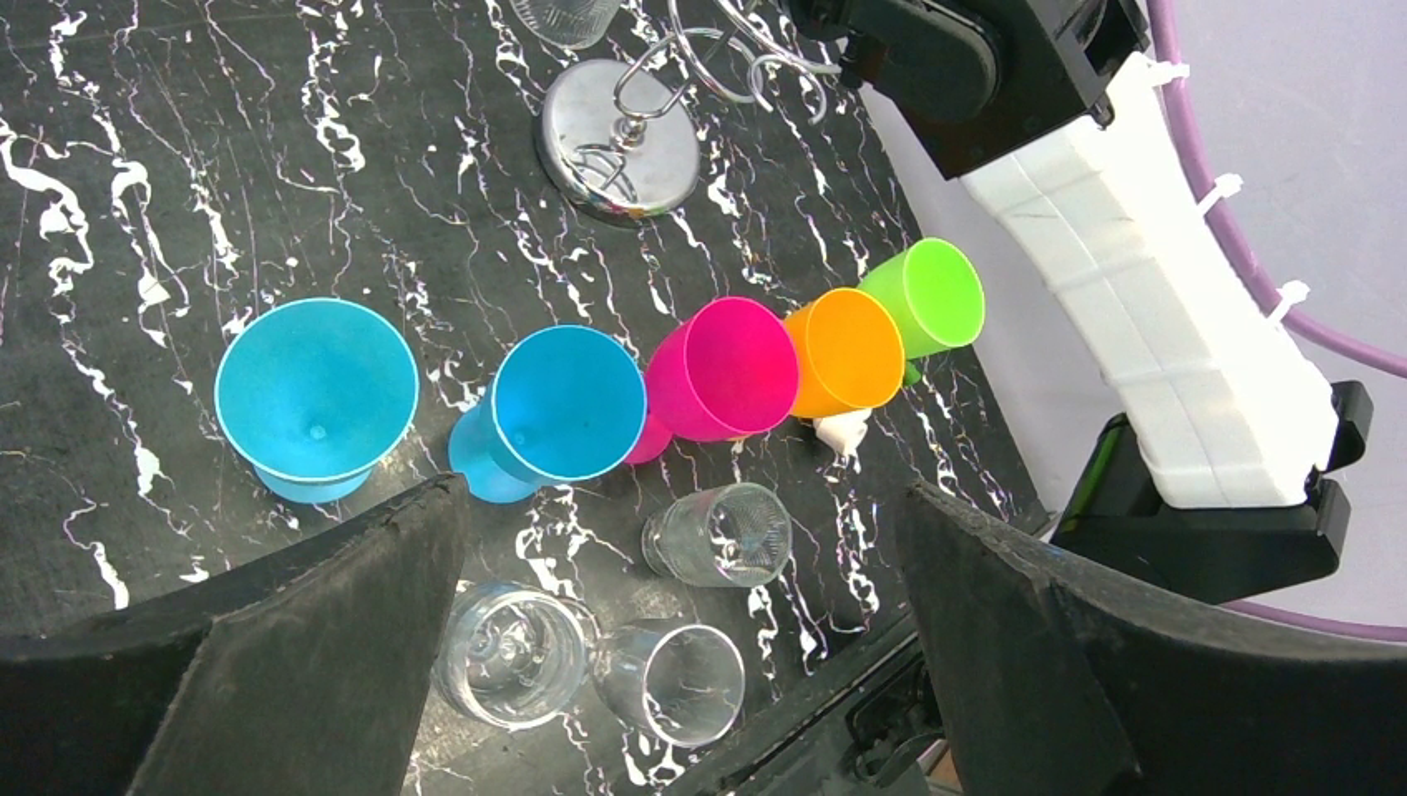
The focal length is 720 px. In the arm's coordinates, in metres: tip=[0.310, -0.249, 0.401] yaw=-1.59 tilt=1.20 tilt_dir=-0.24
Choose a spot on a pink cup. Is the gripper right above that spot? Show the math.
Pink cup: at (725, 368)
Where the gripper would land: (405, 564)
Error right in the picture ≈ 0.179 m
Error up in the picture ≈ 0.130 m
Picture right, in the arm's axes = (cos(yaw), sin(yaw)) = (cos(-1.59), sin(-1.59)) = (-0.019, -1.000)
Picture up, in the arm's axes = (-sin(yaw), cos(yaw)) = (1.000, -0.019)
Move = error right · picture right + error up · picture up = 0.179 · (-0.019, -1.000) + 0.130 · (1.000, -0.019) = (0.127, -0.181) m
Goal = tip + move = (0.310, -0.249) + (0.127, -0.181) = (0.437, -0.430) m
Distance to move = √(0.127² + (-0.181)²) = 0.221 m
Lined up (within 0.02 m)? 0.221 ≥ 0.02, so no
